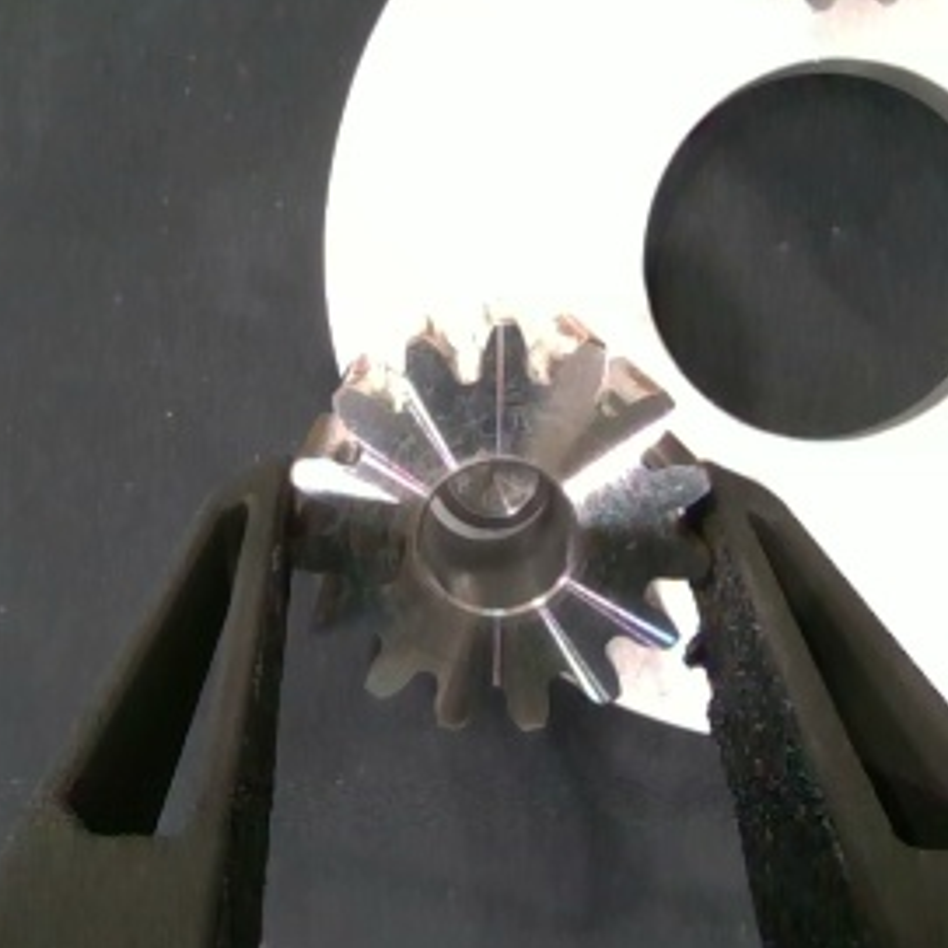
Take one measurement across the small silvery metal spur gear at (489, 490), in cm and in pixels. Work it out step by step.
True span ≈ 4.1 cm
Endpoints: (418, 337), (586, 695)
Span in pixels = √((586 - 418)² + (695 - 337)²) = 395 px
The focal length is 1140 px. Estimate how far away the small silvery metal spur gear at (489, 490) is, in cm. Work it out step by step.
Distance from the camera = focal length × true span / span in pixels = 1140 × 4.1 / 395 = 11.8 cm
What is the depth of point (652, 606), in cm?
11.6
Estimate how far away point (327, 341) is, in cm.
16.6
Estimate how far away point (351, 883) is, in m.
0.179
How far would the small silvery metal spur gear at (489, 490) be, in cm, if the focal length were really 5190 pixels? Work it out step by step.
Distance from the camera = focal length × true span / span in pixels = 5190 × 4.1 / 395 = 53.9 cm
